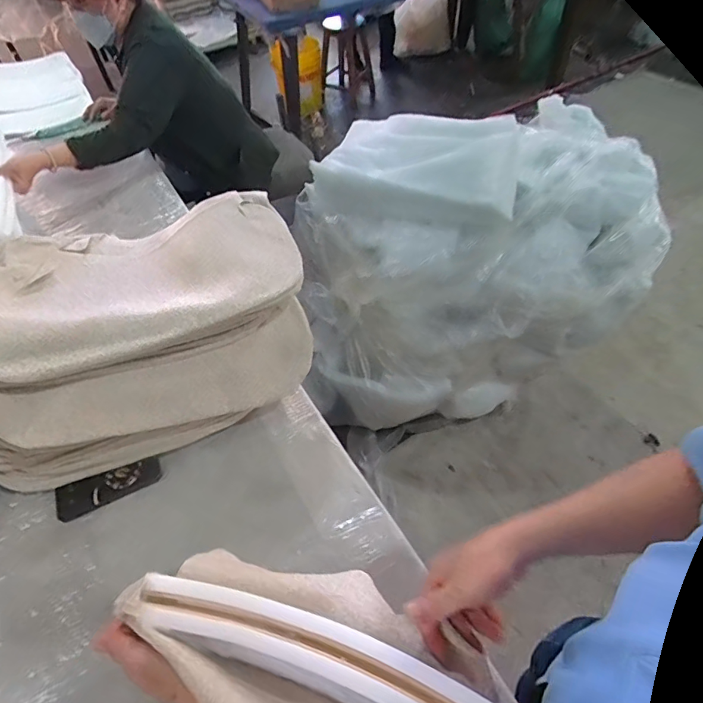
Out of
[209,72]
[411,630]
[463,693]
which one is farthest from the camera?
[209,72]

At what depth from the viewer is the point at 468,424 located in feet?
5.042

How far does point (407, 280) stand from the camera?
4.225ft

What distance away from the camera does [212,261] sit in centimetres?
68.7

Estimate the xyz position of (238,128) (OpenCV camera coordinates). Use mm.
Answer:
(-382, -755, 1526)

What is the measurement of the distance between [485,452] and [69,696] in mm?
1245

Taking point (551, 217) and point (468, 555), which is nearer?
point (468, 555)

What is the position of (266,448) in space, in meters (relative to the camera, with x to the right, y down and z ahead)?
(-0.148, 0.170, 0.785)

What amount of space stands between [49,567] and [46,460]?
6.24 inches

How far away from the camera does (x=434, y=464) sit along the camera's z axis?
59.25 inches

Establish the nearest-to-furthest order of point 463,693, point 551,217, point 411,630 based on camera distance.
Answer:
1. point 463,693
2. point 411,630
3. point 551,217

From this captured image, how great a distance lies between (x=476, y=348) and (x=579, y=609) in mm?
750

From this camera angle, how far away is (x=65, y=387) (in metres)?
0.626

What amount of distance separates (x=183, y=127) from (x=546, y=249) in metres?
1.176

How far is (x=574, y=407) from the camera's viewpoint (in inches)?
60.19

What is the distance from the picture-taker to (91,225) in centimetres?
120.8

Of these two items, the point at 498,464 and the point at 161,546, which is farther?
the point at 498,464

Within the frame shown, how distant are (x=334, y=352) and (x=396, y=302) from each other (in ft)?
0.926

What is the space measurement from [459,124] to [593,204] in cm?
40.2

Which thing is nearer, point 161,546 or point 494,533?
point 494,533

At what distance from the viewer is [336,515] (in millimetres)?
721

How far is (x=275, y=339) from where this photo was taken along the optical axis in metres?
0.732

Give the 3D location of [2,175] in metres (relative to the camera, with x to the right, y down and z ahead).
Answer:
(-0.813, -0.410, 1.049)
